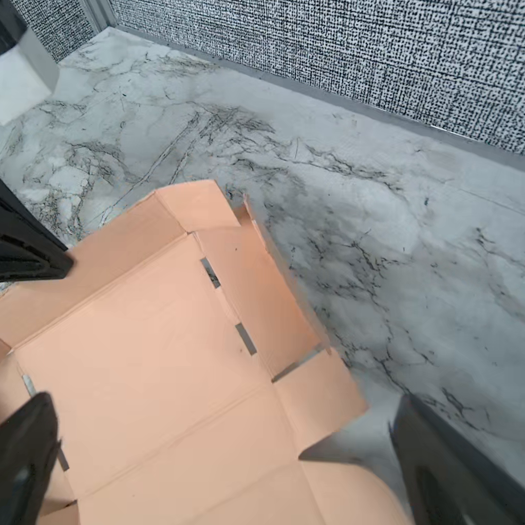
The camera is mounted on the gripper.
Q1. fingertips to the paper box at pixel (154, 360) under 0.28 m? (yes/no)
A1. Yes

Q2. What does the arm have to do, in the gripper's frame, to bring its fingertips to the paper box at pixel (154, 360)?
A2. Left by 0.047 m, down by 0.078 m, forward by 0.091 m

